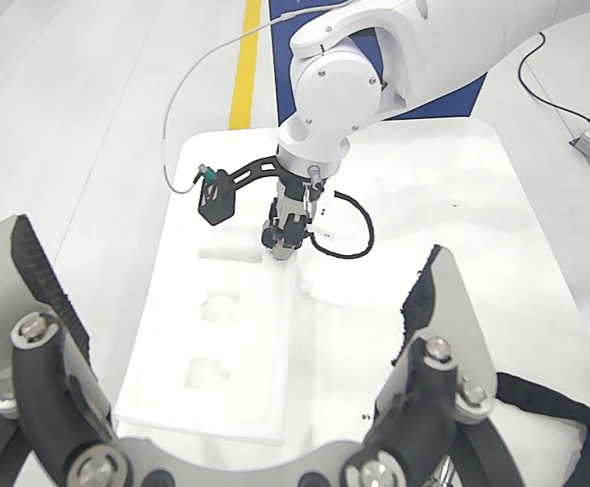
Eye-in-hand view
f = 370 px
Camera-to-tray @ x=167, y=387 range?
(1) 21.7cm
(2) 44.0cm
(2) 44.0cm

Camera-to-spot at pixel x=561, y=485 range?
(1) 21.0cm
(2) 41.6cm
(2) 41.6cm

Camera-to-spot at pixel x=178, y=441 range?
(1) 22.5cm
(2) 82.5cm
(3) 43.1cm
(3) 43.1cm

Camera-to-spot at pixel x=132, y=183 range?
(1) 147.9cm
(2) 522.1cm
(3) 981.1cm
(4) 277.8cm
(1) 147.9cm

